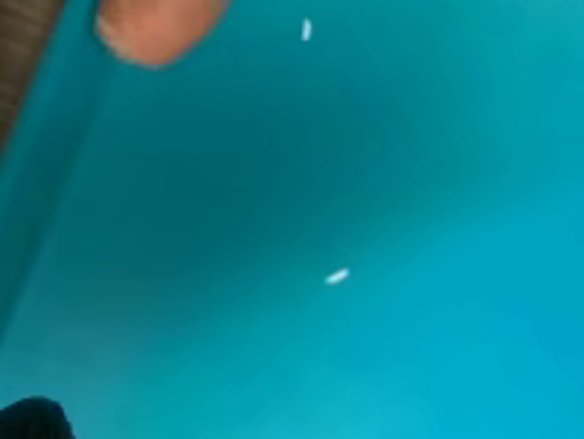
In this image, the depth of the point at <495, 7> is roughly 26.5 cm.
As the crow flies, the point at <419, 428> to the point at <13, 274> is 12.9 cm.
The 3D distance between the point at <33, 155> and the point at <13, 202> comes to 1.4 cm.
